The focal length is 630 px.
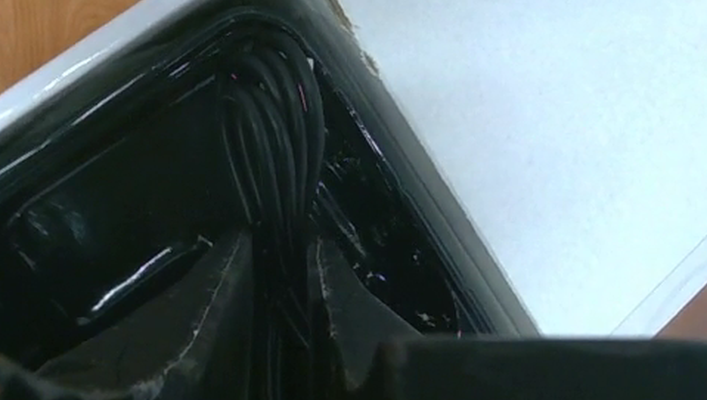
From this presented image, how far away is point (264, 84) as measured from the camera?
14.9cm

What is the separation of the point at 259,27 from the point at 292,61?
0.011 meters

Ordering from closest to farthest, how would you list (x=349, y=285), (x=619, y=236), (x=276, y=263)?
(x=349, y=285)
(x=276, y=263)
(x=619, y=236)

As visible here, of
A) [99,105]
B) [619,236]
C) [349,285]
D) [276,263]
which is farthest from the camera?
[619,236]

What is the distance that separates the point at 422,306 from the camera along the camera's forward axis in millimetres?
170

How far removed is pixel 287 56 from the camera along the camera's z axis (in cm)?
14.7

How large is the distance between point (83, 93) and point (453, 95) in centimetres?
8.4

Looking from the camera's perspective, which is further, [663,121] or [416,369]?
[663,121]

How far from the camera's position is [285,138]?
151 millimetres

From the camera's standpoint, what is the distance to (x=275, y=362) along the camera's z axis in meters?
0.157

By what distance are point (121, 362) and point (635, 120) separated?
0.490 feet

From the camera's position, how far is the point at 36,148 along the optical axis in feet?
0.425

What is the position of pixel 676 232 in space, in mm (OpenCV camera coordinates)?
(91, 9, 185)

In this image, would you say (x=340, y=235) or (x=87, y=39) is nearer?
(x=87, y=39)

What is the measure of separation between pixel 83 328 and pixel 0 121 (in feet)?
0.212

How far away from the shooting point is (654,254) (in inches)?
7.22

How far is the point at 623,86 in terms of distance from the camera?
17.1 centimetres

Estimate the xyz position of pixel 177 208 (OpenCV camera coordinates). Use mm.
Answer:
(-47, 2, 165)

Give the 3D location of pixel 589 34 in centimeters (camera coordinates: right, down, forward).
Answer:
(6.0, -4.2, 16.5)

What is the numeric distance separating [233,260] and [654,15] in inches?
5.12

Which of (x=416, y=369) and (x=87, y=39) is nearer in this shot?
(x=416, y=369)

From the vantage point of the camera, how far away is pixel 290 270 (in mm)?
155

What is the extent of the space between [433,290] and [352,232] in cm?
2.7
